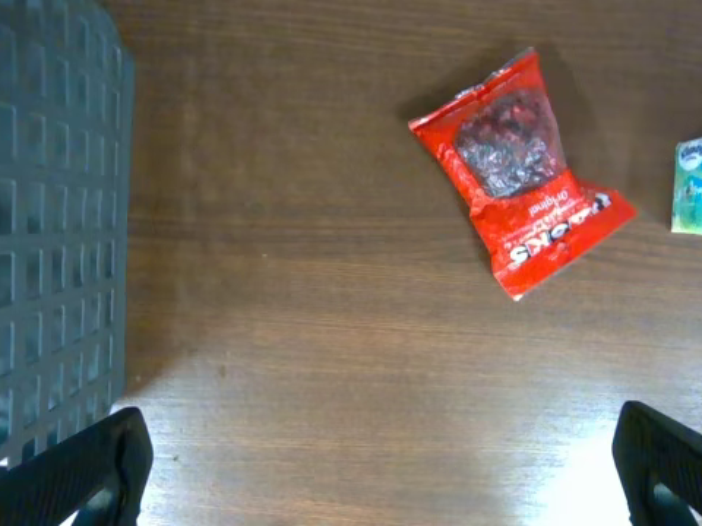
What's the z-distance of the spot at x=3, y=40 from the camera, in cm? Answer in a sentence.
In this image, the depth of the spot at x=3, y=40 is roughly 24.5cm.
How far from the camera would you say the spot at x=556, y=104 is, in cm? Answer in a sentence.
In this image, the depth of the spot at x=556, y=104 is roughly 38.4cm.
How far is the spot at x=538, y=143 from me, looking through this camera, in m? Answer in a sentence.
The depth of the spot at x=538, y=143 is 0.350m.
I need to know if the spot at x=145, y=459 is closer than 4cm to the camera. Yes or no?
no
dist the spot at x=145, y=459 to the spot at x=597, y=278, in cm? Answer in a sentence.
The distance from the spot at x=145, y=459 to the spot at x=597, y=278 is 38.8cm.
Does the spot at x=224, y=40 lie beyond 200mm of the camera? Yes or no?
yes
